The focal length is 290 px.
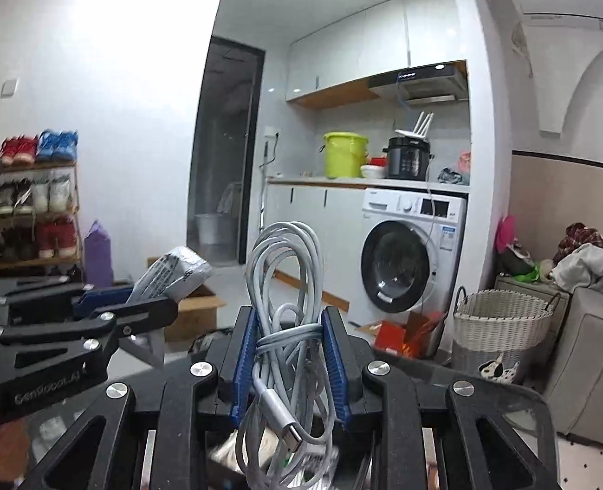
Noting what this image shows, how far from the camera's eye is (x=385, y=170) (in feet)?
5.405

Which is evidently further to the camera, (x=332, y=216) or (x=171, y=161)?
(x=332, y=216)

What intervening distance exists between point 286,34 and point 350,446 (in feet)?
9.804

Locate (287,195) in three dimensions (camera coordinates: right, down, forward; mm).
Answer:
(-118, -414, 2344)

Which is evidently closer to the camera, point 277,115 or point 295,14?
point 295,14

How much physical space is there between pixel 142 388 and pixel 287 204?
2298 mm

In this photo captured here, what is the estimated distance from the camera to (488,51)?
0.963m

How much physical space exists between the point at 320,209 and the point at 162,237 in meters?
1.093

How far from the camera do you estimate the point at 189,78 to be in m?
1.360

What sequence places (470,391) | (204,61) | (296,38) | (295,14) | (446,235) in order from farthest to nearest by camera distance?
(296,38) > (295,14) > (204,61) > (446,235) > (470,391)

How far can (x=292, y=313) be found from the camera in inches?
4.95

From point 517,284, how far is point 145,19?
8.125ft

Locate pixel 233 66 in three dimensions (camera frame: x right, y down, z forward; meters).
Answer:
(-0.595, -1.606, 2.144)

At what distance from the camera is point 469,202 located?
1160 millimetres

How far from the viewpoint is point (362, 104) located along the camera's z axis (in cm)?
223.5

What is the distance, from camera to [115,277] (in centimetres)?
131.2

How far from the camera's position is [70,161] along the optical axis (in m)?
0.895

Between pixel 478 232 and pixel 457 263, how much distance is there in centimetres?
18.6

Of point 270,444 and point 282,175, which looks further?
point 282,175

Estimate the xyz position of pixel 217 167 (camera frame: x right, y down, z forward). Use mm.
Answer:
(-722, -671, 2315)

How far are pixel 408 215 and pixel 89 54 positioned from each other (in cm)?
194.5

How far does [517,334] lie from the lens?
2.644 feet

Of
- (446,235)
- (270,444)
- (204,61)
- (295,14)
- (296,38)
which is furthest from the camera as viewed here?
(296,38)
